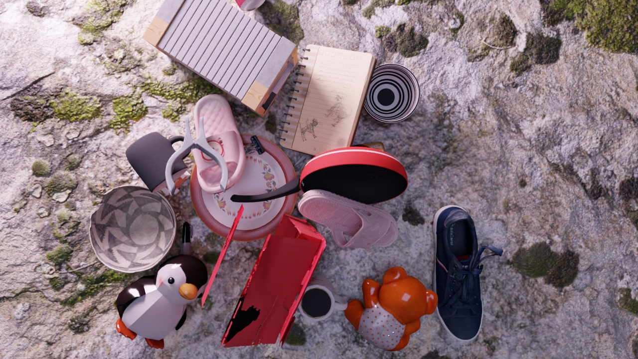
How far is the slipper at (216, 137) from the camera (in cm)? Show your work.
Edges: (208, 94), (226, 188)
Actual size parallel to the image plane ≈ 19.4 cm
Size in the image = sqrt((226 - 208)^2 + (188 - 94)^2) = 96 px
Focal length ≈ 460 px
Depth = focal length * actual size / size in the image = 460 * 19.4 / 96 = 93.0 cm
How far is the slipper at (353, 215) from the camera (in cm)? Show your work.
Edges: (297, 206), (396, 238)
Actual size parallel to the image plane ≈ 20.9 cm
Size in the image = sqrt((396 - 297)^2 + (238 - 206)^2) = 104 px
Depth = focal length * actual size / size in the image = 460 * 20.9 / 104 = 92.4 cm
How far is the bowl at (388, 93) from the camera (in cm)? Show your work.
Edges: (392, 63), (392, 123)
Actual size parallel to the image plane ≈ 12.4 cm
Size in the image = 123 - 63 = 60 px
Depth = focal length * actual size / size in the image = 460 * 12.4 / 60 = 95.1 cm
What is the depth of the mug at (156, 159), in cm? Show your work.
Edges: (129, 163), (183, 137)
Actual size parallel to the image plane ≈ 12.0 cm
Size in the image = sqrt((183 - 129)^2 + (163 - 137)^2) = 60 px
Depth = focal length * actual size / size in the image = 460 * 12.0 / 60 = 92.0 cm
